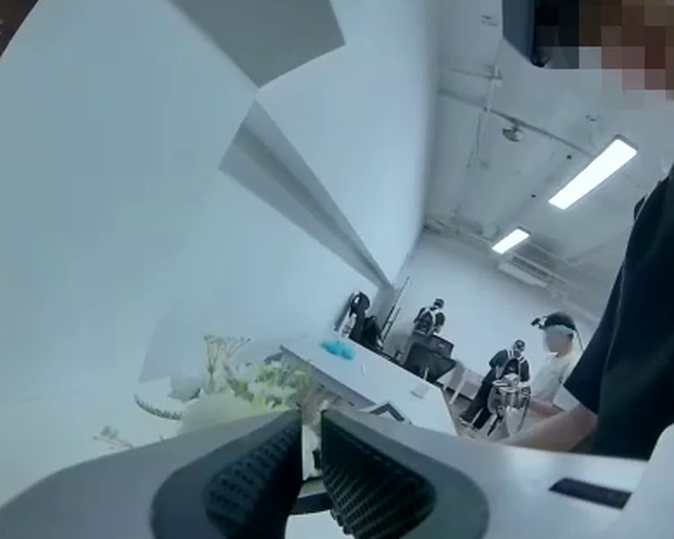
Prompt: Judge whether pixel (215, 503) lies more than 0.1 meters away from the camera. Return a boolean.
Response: False

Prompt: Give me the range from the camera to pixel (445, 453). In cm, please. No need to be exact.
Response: Close to 7 centimeters.

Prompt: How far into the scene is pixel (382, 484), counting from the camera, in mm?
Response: About 66 millimeters from the camera.

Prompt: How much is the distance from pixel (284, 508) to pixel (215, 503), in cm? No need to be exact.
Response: Around 4 centimeters, point to point.

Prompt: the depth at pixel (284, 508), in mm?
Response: Around 79 millimeters.

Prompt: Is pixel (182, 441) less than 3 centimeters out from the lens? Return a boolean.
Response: False

